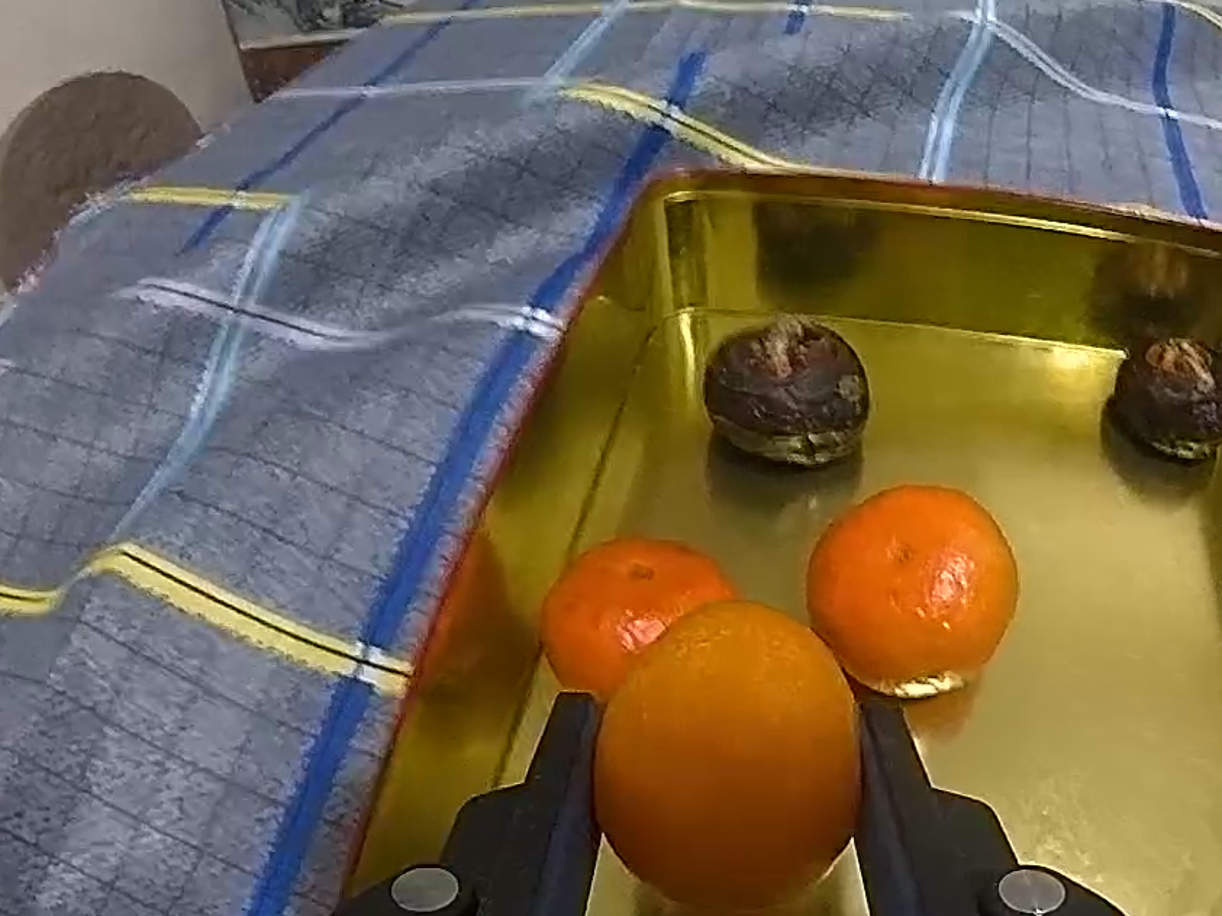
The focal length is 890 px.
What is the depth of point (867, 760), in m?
0.103
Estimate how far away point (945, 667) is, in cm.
15.8
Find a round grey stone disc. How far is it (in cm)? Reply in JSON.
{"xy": [93, 132], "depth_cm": 112.1}
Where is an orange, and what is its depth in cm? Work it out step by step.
Position in the image: (729, 747)
Opposite edges: (596, 754), (858, 754)
Size in the image = 858 - 596 = 262 px
Real size ~ 3.1 cm
Depth = focal length * real size / size in the image = 890 * 3.1 / 262 = 10.5 cm
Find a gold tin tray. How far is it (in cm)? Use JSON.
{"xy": [1221, 713], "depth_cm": 16.6}
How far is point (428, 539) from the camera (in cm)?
20.2
